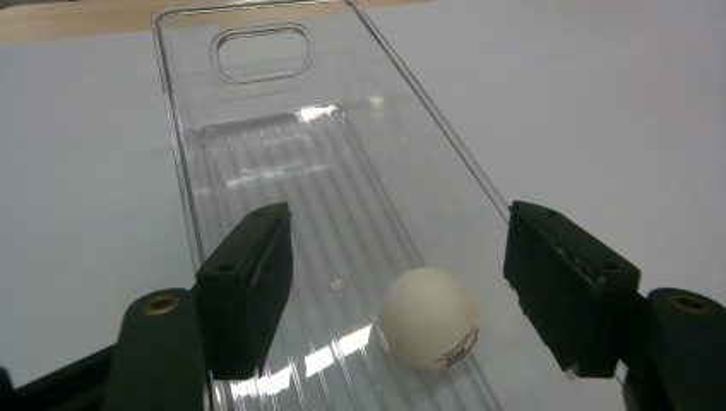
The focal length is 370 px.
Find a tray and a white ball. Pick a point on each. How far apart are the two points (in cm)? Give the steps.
Tray: at (310, 127), depth ≈ 24.1 cm
White ball: at (430, 321), depth ≈ 13.7 cm
Offset across the image ≈ 11.0 cm
Depth offset = 24.1 − 13.7 = 10.4 cm
Distance = √(offset across the image² + depth offset²) = √(11.0² + 10.4²) = 15.1 cm
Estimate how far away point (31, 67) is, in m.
0.244
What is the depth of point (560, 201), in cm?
23.0
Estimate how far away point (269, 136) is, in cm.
23.2
